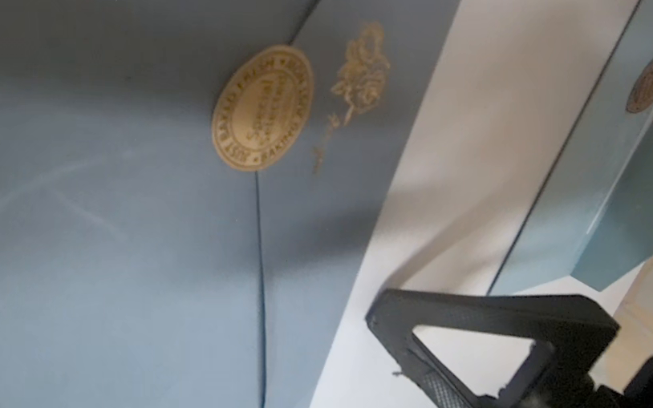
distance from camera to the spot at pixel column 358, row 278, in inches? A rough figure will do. 7 in
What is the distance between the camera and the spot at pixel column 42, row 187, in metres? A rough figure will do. 0.08 m
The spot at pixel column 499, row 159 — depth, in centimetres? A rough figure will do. 21 cm
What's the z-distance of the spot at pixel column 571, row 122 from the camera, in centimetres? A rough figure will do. 25 cm
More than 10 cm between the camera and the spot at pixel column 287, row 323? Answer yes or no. yes
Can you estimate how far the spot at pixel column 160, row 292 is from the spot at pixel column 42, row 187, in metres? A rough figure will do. 0.04 m
